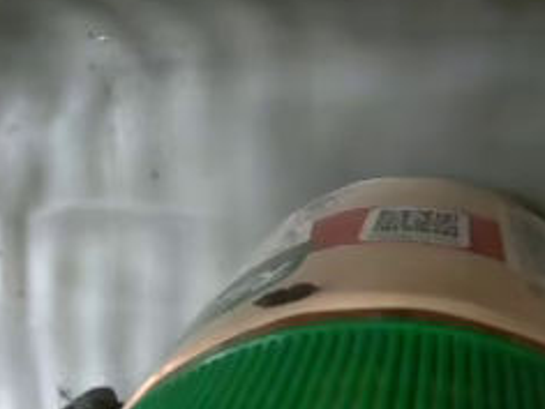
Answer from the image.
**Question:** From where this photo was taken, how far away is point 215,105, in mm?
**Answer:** The camera is 139 mm from point 215,105.

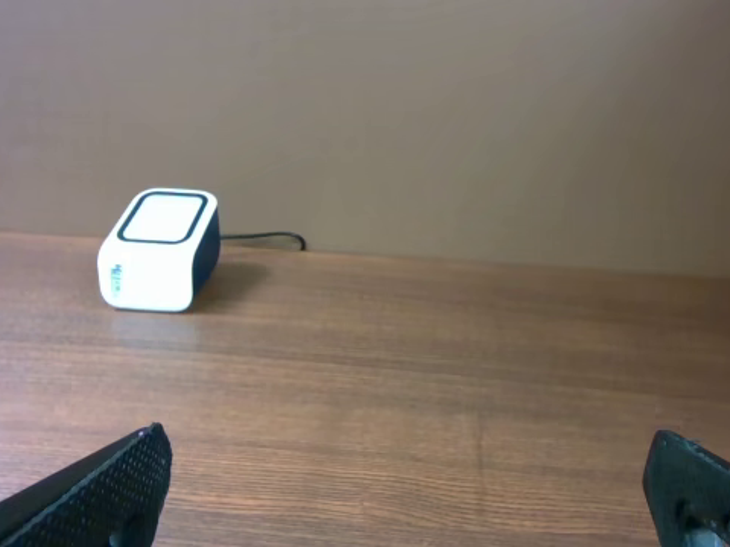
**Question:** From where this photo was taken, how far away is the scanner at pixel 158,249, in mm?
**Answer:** The camera is 484 mm from the scanner at pixel 158,249.

